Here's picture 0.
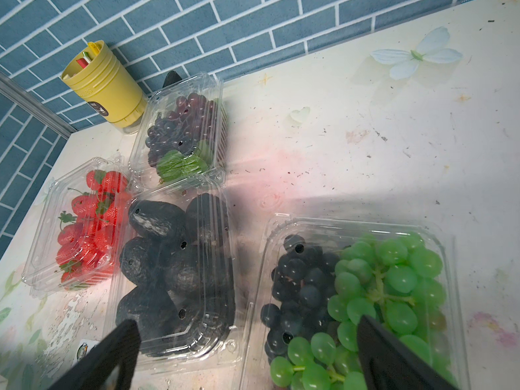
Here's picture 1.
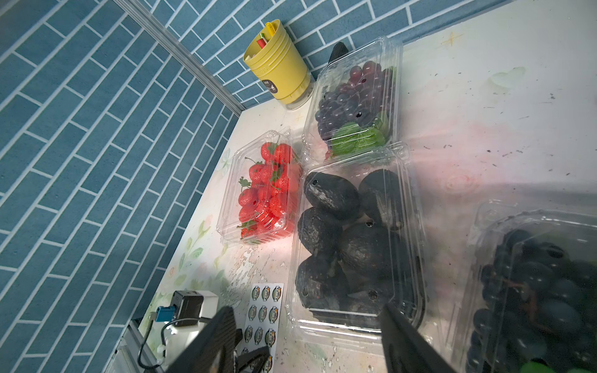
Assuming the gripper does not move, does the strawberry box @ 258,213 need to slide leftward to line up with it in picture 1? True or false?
false
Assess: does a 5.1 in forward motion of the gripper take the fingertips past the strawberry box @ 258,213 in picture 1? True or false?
false
